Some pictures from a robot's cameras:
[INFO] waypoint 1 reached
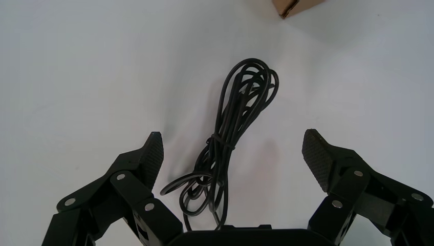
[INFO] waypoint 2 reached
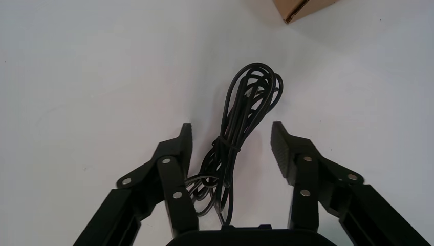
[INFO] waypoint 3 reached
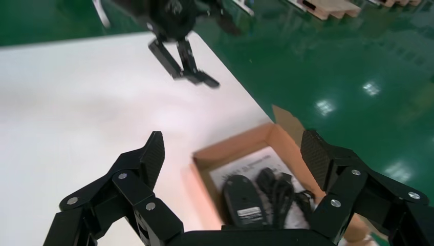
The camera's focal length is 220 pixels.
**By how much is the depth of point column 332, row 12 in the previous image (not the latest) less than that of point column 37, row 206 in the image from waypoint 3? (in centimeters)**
11.4 centimetres

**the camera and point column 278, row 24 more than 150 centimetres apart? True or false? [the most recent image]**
true

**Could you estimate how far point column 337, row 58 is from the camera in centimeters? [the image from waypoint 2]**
20.8 centimetres

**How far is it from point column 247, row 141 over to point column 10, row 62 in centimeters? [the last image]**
55.3 centimetres

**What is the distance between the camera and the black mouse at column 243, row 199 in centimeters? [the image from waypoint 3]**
34.4 centimetres

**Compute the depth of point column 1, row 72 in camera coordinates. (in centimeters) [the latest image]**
47.0 centimetres

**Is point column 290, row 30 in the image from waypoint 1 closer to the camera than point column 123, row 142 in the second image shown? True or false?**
false

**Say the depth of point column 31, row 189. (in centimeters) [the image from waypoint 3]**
33.7 centimetres

